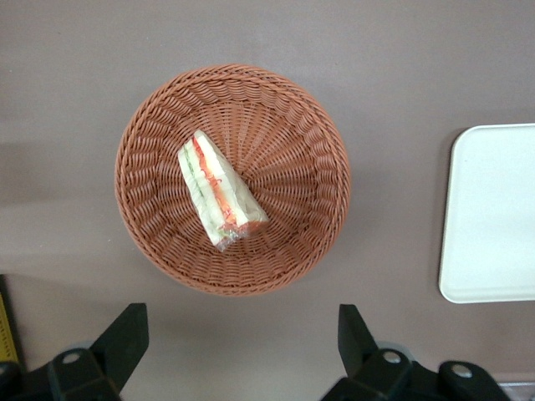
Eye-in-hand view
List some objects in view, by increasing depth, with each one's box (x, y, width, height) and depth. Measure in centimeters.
1. wrapped sandwich: [178, 129, 90, 122], 34.2 cm
2. brown wicker basket: [115, 64, 235, 232], 43.2 cm
3. white plastic tray: [439, 124, 96, 179], 48.0 cm

